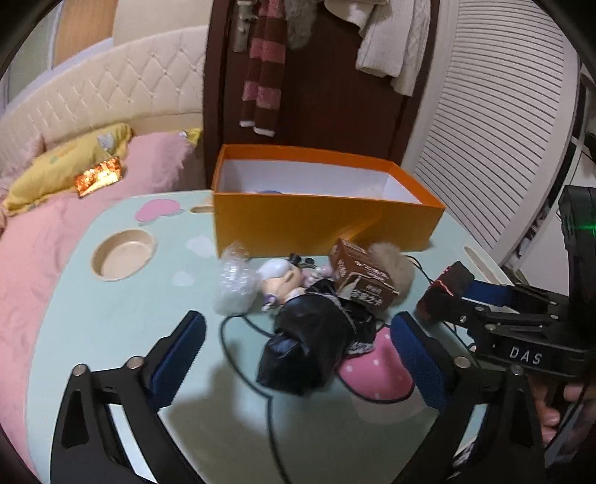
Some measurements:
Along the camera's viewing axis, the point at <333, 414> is 11.5 cm out.
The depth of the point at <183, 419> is 9.6 cm.
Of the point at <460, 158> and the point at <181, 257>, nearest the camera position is the point at <181, 257>.
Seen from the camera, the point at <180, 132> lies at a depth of 67.0 cm.
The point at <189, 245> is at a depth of 20.9 cm.
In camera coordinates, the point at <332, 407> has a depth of 11.8 cm.
